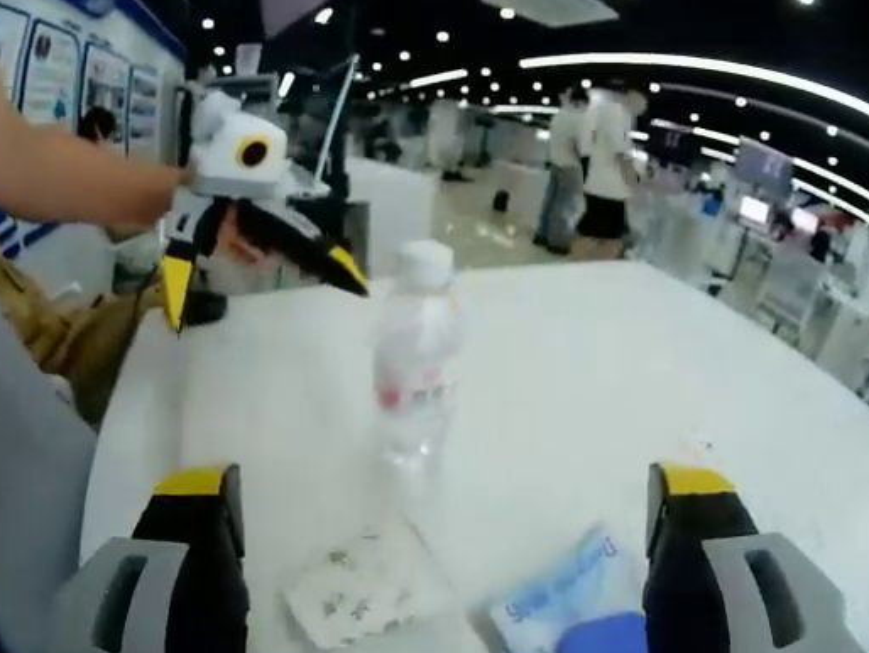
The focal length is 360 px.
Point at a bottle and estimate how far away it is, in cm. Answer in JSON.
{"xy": [418, 344], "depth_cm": 21.7}
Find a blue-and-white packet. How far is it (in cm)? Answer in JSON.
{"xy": [590, 582], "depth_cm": 16.6}
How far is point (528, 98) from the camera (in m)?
4.55
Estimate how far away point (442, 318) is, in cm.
21.9
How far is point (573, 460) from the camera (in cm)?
29.1
